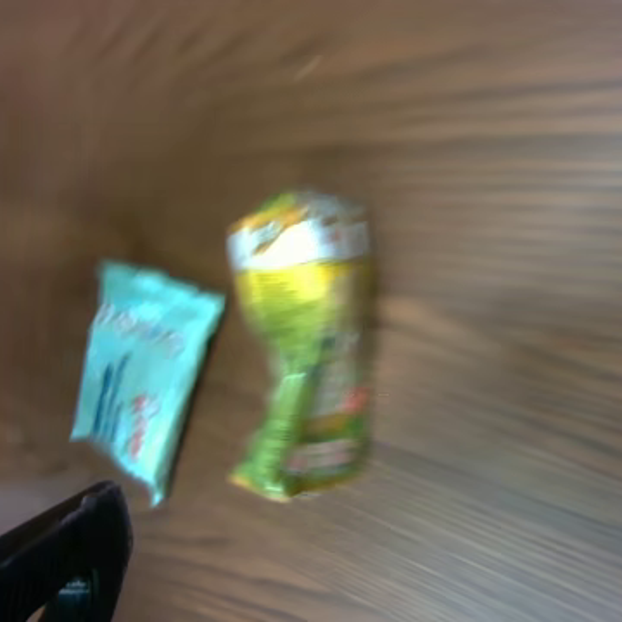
To bring the tool in line with the teal packet at x=154, y=325, nudge it left.
In the photo, the green packet at x=299, y=253 is found to the left of the gripper.
